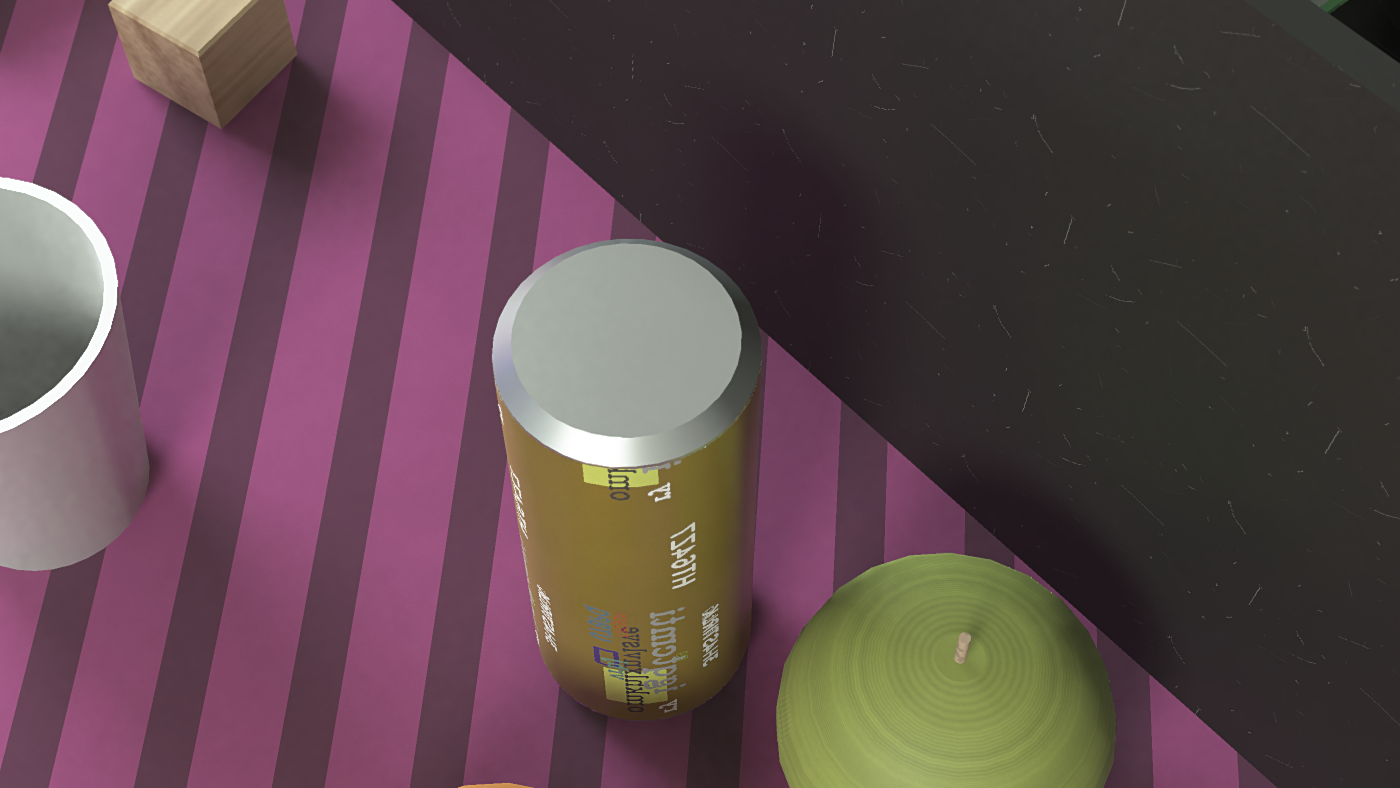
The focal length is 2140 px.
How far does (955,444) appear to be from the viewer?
0.530 metres

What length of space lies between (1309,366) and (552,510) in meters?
0.150

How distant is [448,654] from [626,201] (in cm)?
14.1

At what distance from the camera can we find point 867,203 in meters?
0.488

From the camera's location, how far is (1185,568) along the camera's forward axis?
1.571ft

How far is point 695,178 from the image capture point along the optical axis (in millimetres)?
551

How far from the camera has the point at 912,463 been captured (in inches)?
21.89

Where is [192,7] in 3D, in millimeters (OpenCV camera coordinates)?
(-141, -107, 593)

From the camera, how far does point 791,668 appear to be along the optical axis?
474mm

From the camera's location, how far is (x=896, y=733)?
448mm

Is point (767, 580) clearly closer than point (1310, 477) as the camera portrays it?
No

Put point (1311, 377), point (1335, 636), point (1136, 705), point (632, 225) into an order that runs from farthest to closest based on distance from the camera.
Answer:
point (632, 225)
point (1136, 705)
point (1335, 636)
point (1311, 377)

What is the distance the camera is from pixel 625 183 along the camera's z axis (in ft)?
1.928

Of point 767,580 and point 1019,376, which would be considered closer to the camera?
point 1019,376

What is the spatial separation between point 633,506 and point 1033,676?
0.317 feet

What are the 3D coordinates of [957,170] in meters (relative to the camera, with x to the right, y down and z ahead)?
(0.054, -0.047, 0.449)

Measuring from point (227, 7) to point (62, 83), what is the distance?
0.210 feet
